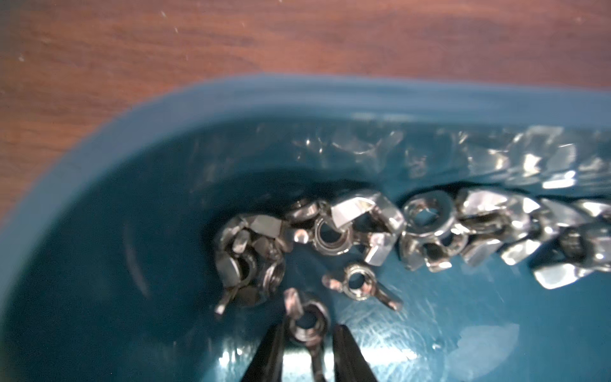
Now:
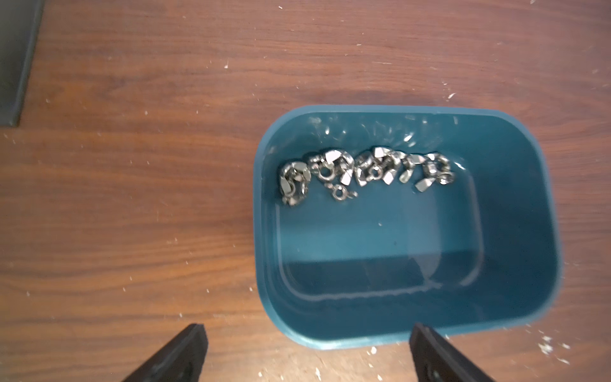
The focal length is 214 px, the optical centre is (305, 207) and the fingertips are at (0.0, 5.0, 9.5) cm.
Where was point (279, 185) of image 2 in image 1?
[212, 265]
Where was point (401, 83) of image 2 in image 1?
out of view
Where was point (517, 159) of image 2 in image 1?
out of view
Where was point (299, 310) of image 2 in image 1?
out of view
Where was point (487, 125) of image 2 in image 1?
out of view
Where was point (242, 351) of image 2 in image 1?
out of view
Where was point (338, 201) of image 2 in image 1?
[353, 298]
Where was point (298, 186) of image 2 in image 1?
[258, 267]
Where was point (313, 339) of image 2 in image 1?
out of view
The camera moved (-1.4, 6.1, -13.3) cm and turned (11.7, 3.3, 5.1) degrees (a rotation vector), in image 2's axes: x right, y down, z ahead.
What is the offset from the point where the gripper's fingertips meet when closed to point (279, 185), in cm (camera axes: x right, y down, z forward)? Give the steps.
Same point in image 1: (212, 265)
Lens distortion: small
Without the rotation = (212, 265) rotated by (-11.7, -3.3, -5.1) degrees = (196, 328)
Disparity in y = 328 - 185 = 143 px
Pixels from centre = 328 - 207 = 121 px
Depth = (focal length * move down - pixels from centre * move ahead) / disparity = (214 * 6.1 - 121 * (-13.3)) / 143 = (1305.4 - (-1609.3)) / 143 = 2914.7 / 143 = 20.4 cm
Right of the camera = (x - centre x) * depth / focal length = (279 - 305) * 20.4 / 214 = -2.5 cm
Down from the camera = (y - centre y) * depth / focal length = (185 - 207) * 20.4 / 214 = -2.1 cm
Offset = (right, down, depth) - fingertips = (-2.5, -2.1, 20.4) - (0.0, 5.0, 9.5) = (-2.5, -7.1, 10.9) cm
Would the fingertips close on that exact spot? no
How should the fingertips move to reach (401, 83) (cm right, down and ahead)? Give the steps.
Same point in image 1: out of view, so can't triangulate
Depth: about 25.3 cm
Right of the camera: about 11.3 cm
Down from the camera: about -13.7 cm
Offset = (right, down, depth) - fingertips = (11.3, -13.7, 25.3) - (0.0, 5.0, 9.5) = (11.3, -18.7, 15.8) cm
Would the fingertips close on that exact spot? no
